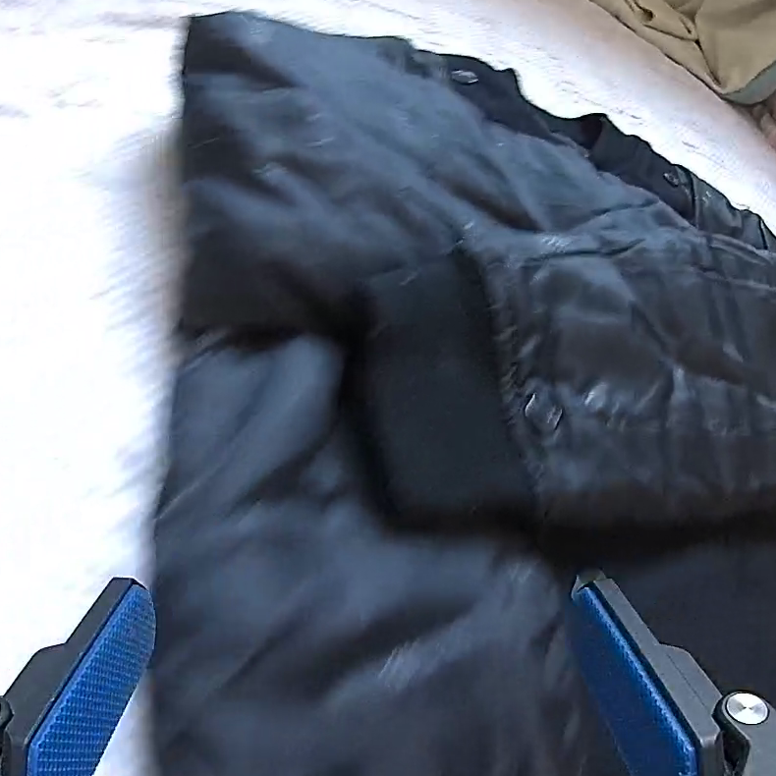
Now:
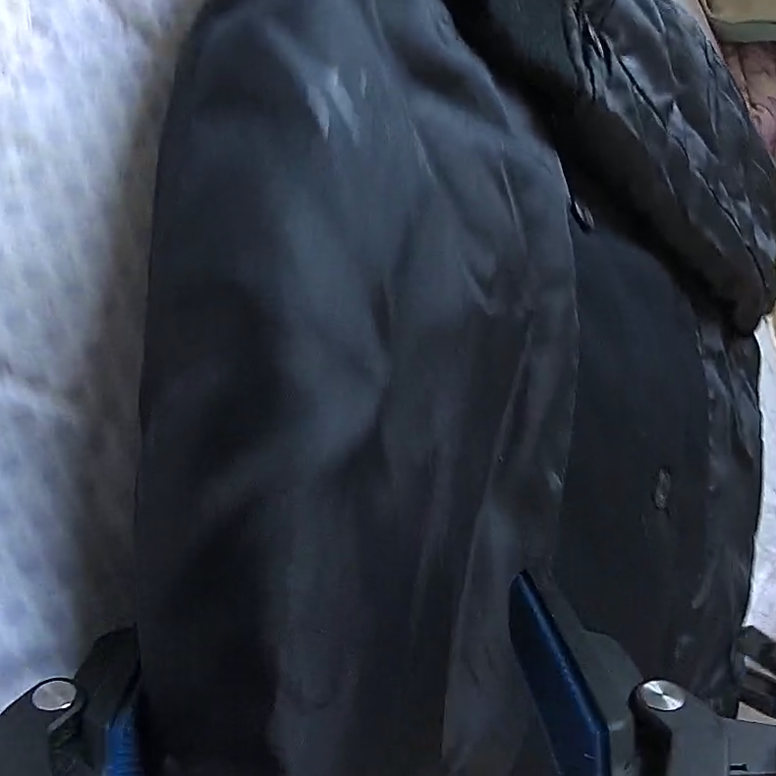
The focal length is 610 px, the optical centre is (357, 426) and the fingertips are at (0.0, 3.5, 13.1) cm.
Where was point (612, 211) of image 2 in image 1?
[636, 546]
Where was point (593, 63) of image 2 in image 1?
[547, 442]
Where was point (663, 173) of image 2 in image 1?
[674, 479]
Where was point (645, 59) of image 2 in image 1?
[617, 367]
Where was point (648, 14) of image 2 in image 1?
[606, 304]
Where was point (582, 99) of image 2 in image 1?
[538, 504]
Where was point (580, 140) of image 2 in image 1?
[561, 526]
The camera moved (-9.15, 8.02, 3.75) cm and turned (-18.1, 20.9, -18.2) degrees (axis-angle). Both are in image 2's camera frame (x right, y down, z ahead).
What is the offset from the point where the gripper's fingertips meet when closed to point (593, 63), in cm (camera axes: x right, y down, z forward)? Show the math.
In image 1: (547, 442)
Lens distortion: too large to triangulate
Depth: about 18.4 cm
Right of the camera: about 8.7 cm
Down from the camera: about -13.5 cm
From the fingertips = (right, down, depth) - fingertips = (8.7, -13.5, 18.4) - (0.0, 3.5, 13.1) = (8.7, -17.0, 5.3) cm
Is that point where the fingertips would close? no
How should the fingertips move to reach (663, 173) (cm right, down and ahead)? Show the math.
In image 1: (674, 479)
Lens distortion: too large to triangulate
Depth: about 22.5 cm
Right of the camera: about 13.3 cm
Down from the camera: about -11.1 cm
From the fingertips = (right, down, depth) - fingertips = (13.3, -11.1, 22.5) - (0.0, 3.5, 13.1) = (13.3, -14.6, 9.4) cm
Is that point where the fingertips would close? no
